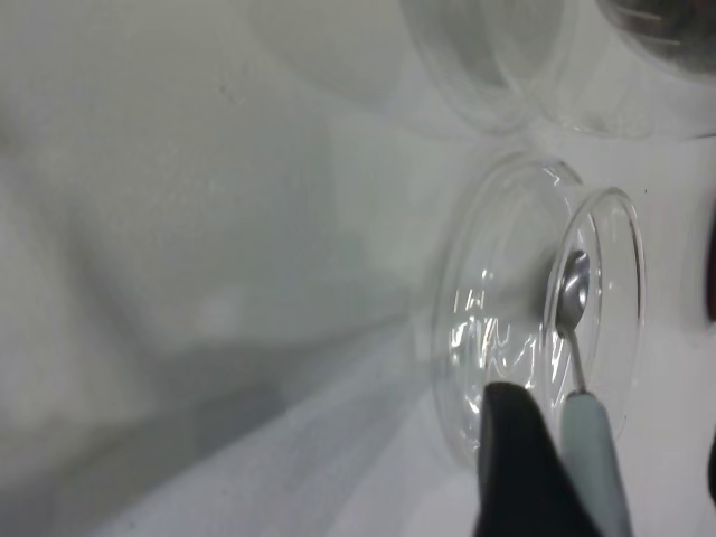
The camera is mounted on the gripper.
**how far past the surface at (x=63, y=305) is the surface at (x=459, y=497), depth-wise**
The distance from the camera to the surface at (x=459, y=497) exceeds that to the surface at (x=63, y=305) by 9.4 centimetres.

**What is the distance between the camera and the surface at (x=77, y=39)?**
From the lens, the surface at (x=77, y=39) is about 8.9 centimetres away.

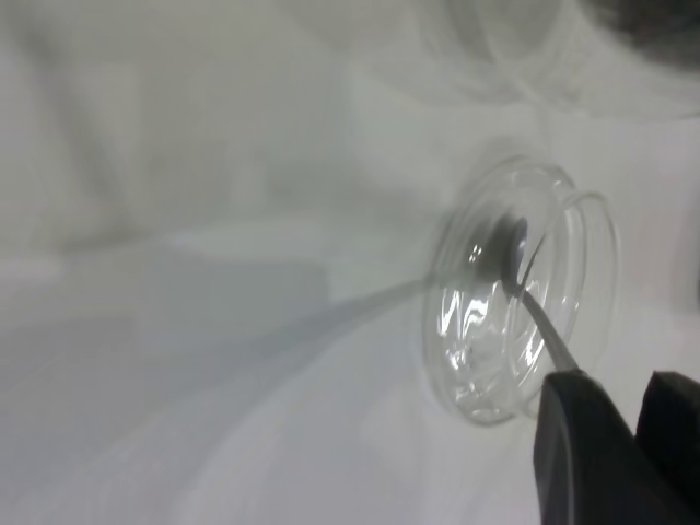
**how far past the surface at (x=521, y=117) is the surface at (x=665, y=340), depth-wise**
The distance from the camera to the surface at (x=665, y=340) exceeds that to the surface at (x=521, y=117) by 16.3 centimetres.

**What is the distance between the camera and the surface at (x=251, y=283)?**
From the lens, the surface at (x=251, y=283) is about 14.7 centimetres away.

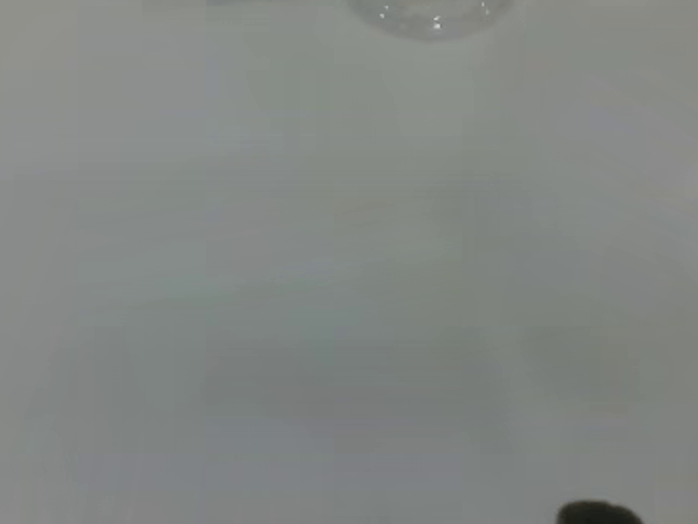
**What is the distance between the camera and the surface at (x=51, y=195)?**
From the lens, the surface at (x=51, y=195) is about 53.8 centimetres away.

